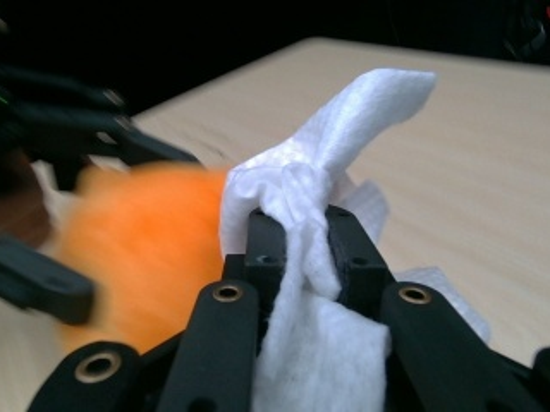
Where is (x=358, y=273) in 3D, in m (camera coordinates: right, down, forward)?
(0.017, 0.014, 0.076)

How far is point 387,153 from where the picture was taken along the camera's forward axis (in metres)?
0.35

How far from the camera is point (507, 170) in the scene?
306 millimetres

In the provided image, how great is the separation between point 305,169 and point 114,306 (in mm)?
64

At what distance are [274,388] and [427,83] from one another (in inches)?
3.67

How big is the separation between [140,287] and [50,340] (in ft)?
0.62

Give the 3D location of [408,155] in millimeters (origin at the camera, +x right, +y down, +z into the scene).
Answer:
(120, -46, 343)

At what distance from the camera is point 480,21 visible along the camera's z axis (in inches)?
56.31

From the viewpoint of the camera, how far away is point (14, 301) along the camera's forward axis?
112 millimetres

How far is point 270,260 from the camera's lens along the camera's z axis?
78mm

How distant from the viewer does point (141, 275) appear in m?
0.11

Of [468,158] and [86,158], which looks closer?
[86,158]

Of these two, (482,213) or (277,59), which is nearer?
(482,213)

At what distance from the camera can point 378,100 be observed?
0.336ft

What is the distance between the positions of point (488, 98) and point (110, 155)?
391 millimetres

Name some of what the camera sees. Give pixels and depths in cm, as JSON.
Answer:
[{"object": "wipe", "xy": [327, 172], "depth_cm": 9.7}]

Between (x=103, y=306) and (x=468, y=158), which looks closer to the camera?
(x=103, y=306)

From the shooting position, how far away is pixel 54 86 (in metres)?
0.17
